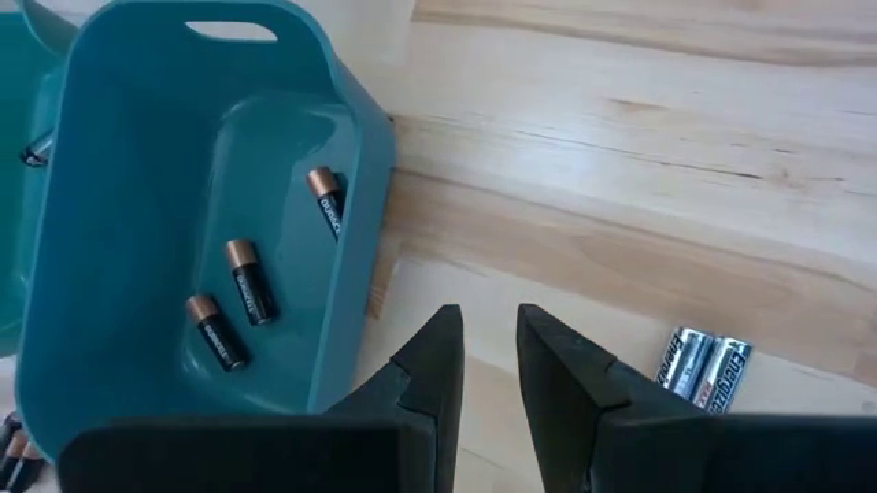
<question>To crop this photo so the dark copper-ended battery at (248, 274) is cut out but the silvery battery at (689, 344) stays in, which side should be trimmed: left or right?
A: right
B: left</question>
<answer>B: left</answer>
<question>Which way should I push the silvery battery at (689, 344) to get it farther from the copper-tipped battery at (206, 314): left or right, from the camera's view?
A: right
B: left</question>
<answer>A: right</answer>
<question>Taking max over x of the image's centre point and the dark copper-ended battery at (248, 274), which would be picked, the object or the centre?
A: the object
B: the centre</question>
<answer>B: the centre</answer>
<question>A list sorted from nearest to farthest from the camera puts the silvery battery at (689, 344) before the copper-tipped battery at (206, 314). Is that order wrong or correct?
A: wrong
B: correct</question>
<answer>B: correct</answer>
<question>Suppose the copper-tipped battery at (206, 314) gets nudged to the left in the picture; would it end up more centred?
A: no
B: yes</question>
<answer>A: no</answer>
